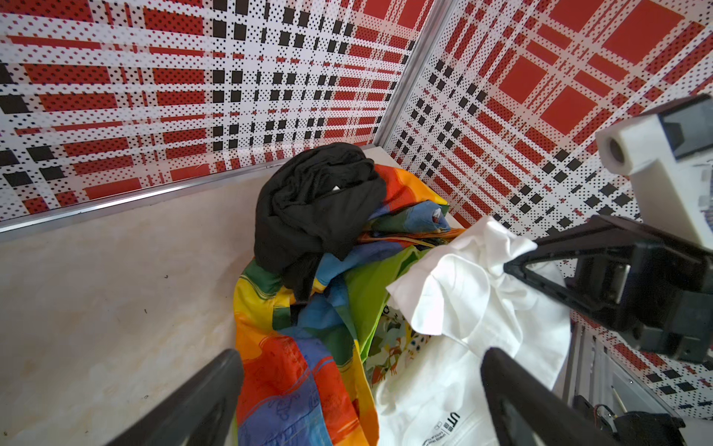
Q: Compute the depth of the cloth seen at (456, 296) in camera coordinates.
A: 7.9 inches.
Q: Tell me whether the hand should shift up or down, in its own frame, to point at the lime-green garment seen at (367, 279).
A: Down.
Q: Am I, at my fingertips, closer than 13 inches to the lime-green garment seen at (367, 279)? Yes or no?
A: Yes.
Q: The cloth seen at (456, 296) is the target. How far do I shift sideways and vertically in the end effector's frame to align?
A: Right by 3.1 inches, down by 2.1 inches.
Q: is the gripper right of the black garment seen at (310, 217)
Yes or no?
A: Yes.
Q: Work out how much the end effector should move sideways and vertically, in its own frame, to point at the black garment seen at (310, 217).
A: Left by 2.3 inches, down by 2.0 inches.
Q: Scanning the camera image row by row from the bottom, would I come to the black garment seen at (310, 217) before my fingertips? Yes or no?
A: No.
